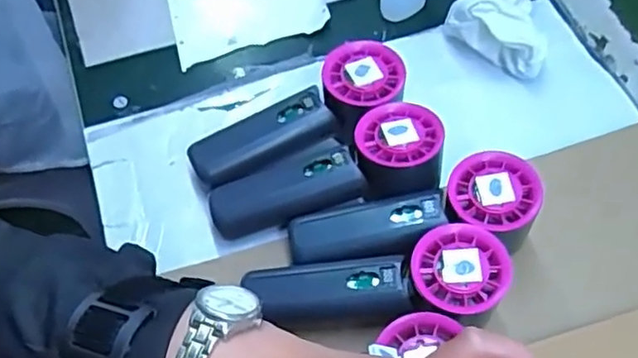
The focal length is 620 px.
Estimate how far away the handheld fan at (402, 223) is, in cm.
38.8
